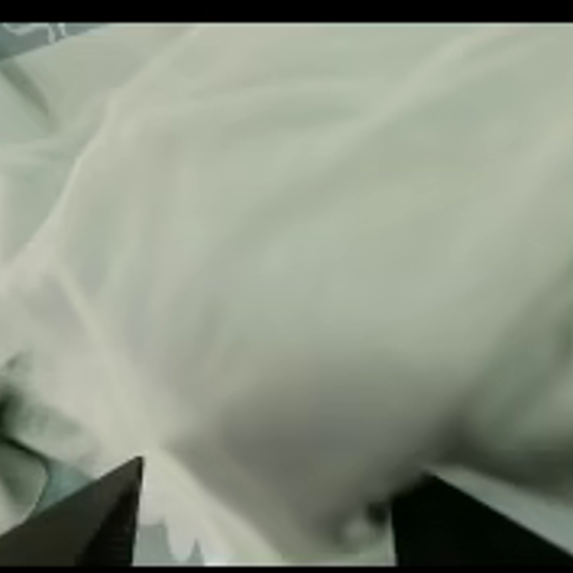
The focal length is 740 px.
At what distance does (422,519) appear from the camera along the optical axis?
16.6cm

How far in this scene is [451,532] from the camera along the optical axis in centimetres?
15.1

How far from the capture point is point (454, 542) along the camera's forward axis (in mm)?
149

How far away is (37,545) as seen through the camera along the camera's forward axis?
133mm

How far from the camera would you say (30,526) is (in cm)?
14.2

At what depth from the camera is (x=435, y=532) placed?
15.8 centimetres

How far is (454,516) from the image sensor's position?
15.4cm

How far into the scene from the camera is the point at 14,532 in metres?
0.139
